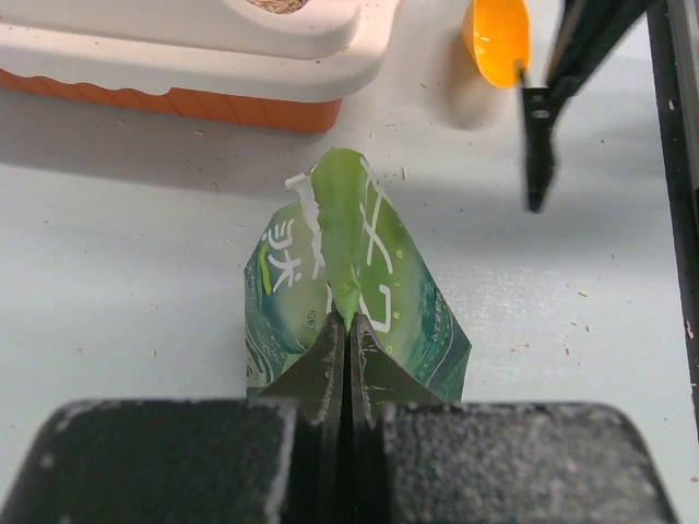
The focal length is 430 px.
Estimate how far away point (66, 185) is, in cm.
36.2
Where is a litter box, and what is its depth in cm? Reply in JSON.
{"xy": [226, 60], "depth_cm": 28.0}
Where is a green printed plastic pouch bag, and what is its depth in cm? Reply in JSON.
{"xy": [339, 246], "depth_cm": 16.5}
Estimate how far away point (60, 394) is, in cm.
31.6
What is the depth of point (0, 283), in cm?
33.6
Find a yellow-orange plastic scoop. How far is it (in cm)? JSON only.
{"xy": [496, 33], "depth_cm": 37.1}
